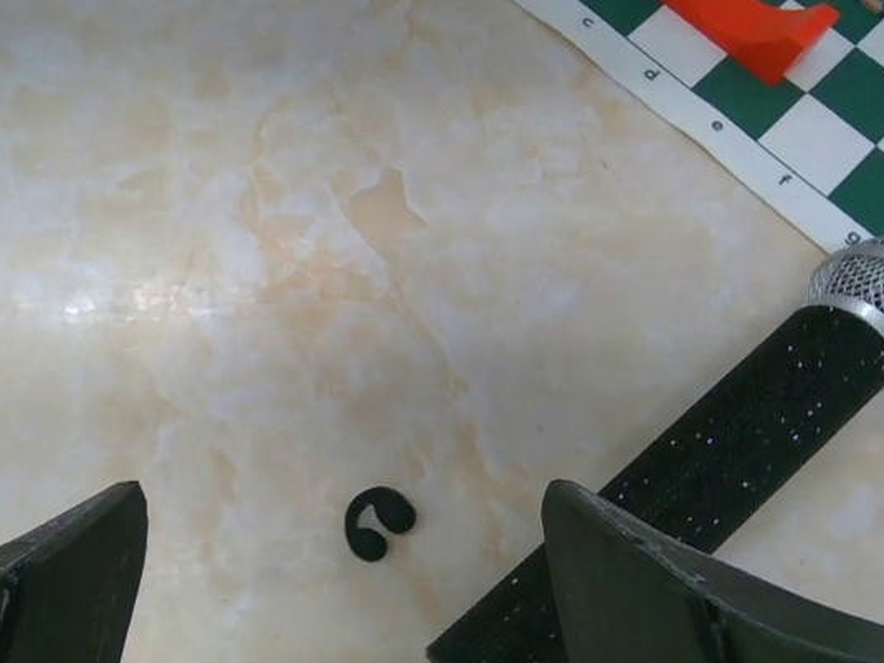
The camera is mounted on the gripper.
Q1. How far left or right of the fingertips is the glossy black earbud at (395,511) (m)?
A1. Right by 0.015 meters

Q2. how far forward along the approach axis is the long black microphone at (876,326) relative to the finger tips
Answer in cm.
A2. Approx. 9.2 centimeters

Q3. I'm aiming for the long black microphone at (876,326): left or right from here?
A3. Right

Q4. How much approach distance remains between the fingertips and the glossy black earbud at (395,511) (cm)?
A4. Approx. 5.2 centimeters

